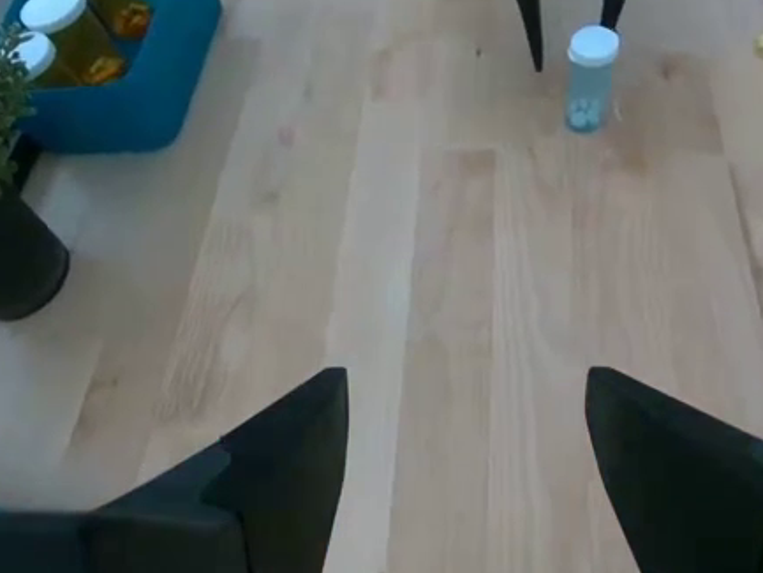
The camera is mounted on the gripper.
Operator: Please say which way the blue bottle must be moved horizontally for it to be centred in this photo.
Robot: Left
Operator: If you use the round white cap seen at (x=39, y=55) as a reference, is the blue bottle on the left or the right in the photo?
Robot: Right
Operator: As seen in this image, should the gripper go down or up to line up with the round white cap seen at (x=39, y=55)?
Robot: Up
